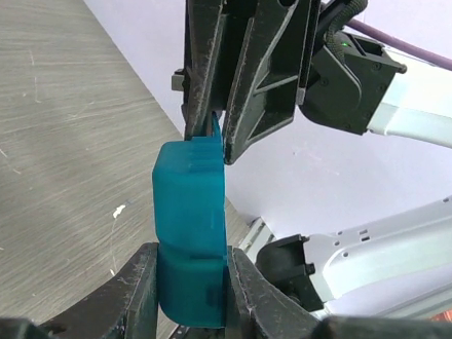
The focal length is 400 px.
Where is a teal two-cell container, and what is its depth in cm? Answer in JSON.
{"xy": [188, 172], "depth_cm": 11.3}
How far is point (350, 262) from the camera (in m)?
0.415
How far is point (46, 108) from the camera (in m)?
0.499
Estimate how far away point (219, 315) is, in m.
0.127
